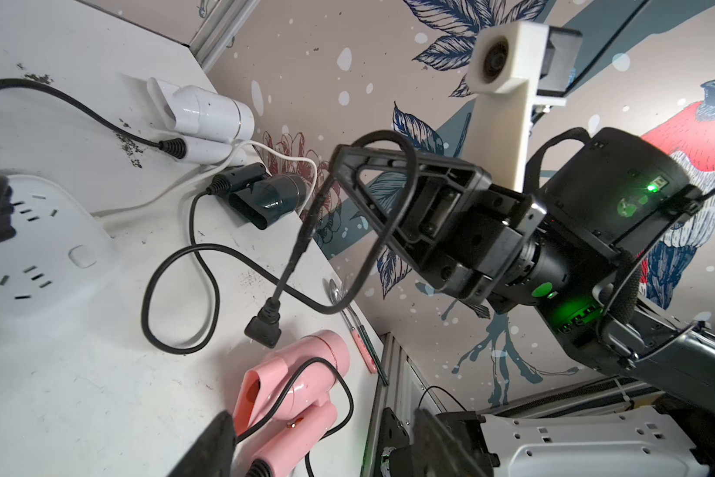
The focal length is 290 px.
Q1. which way would the white power strip at pixel (46, 269) have to go, left or right, to be in the middle of the frame horizontally?
A. left B. right
A1. B. right

Q2. Going by the picture alone, is the pink blow dryer at pixel (264, 386) up or down from the black plug at pixel (2, 235)? Choose one.
A. up B. down
A2. B. down

Q3. As seen in the frame, on which horizontal side of the black plug at pixel (2, 235) are the fingertips?
A. left B. right
A3. B. right

Q4. To line the gripper up with the pink blow dryer at pixel (264, 386) along the image's horizontal axis, should it move left or right?
A. right B. left
A4. B. left

